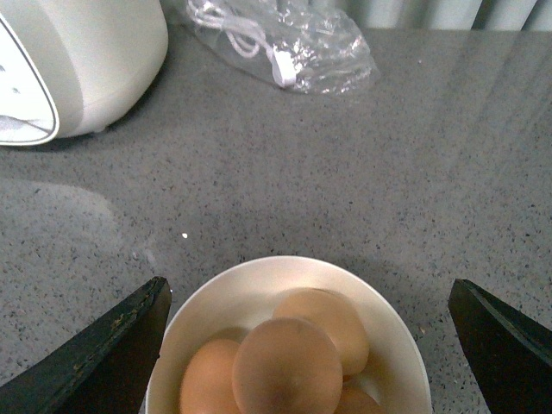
Tell me if the fingertips are on the left or right side of the white bowl located at 240,297 as seen in the image. right
Is advancing the gripper 0.07 m too little to take its fingertips up to the white bowl located at 240,297? Write 1 for yes and 0 for no. 0
to bring the egg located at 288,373 to the white bowl located at 240,297, closer to camera or farther from camera? farther
